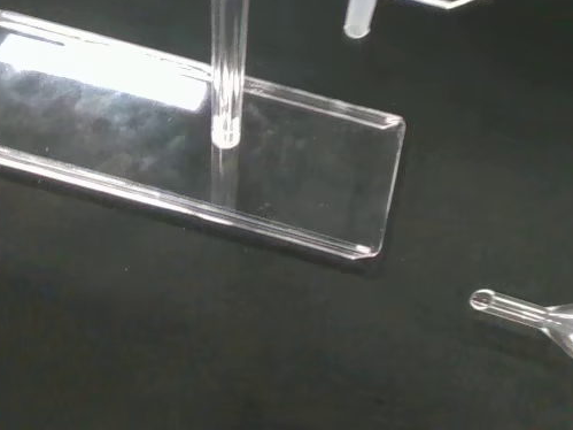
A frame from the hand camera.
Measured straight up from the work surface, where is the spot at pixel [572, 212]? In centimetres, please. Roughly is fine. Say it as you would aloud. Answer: zero centimetres
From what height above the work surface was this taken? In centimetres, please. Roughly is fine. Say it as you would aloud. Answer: thirty-four centimetres
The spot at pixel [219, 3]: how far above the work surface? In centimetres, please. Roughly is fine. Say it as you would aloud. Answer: twelve centimetres
